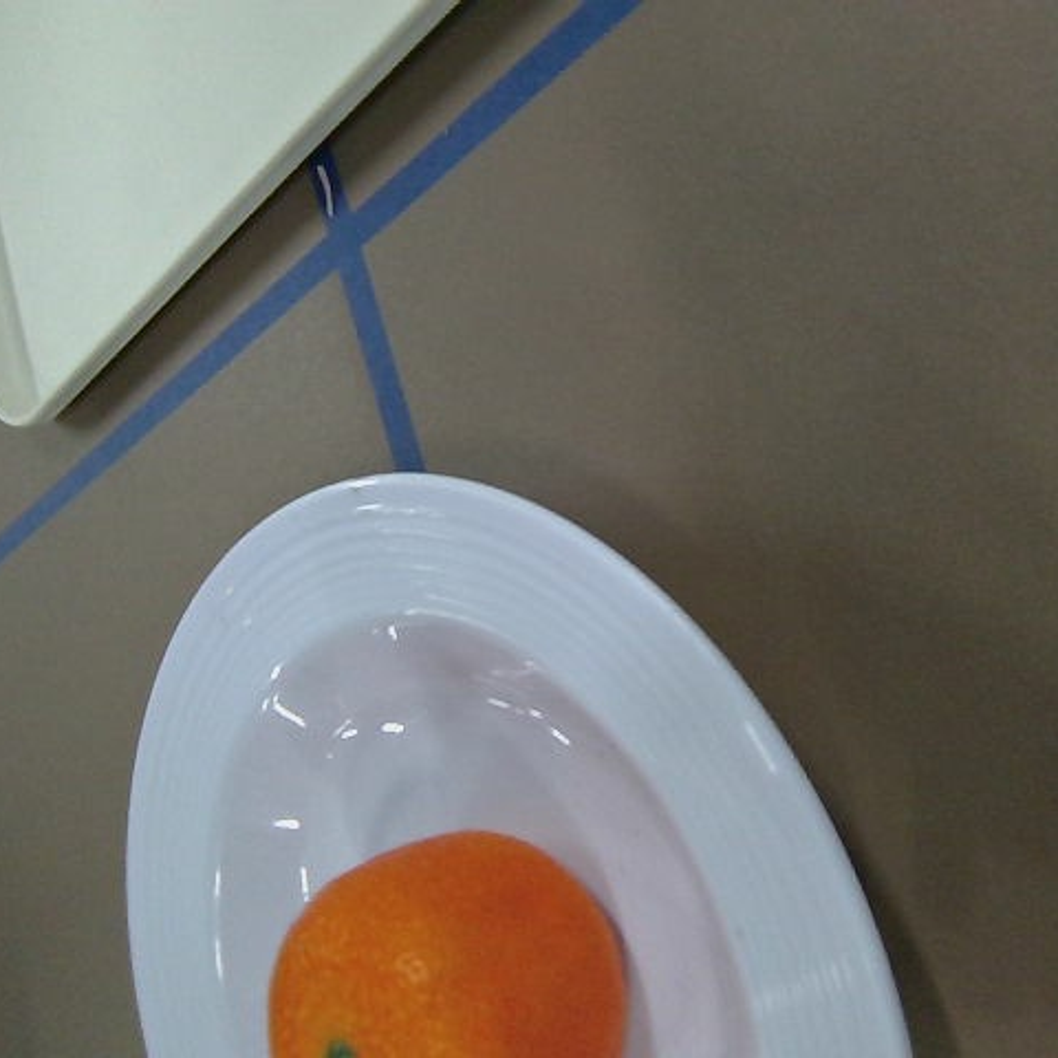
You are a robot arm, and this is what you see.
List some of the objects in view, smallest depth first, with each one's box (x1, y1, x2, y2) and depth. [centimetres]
1. orange fruit: [269, 831, 626, 1058], 18.6 cm
2. white plate: [128, 474, 908, 1058], 23.4 cm

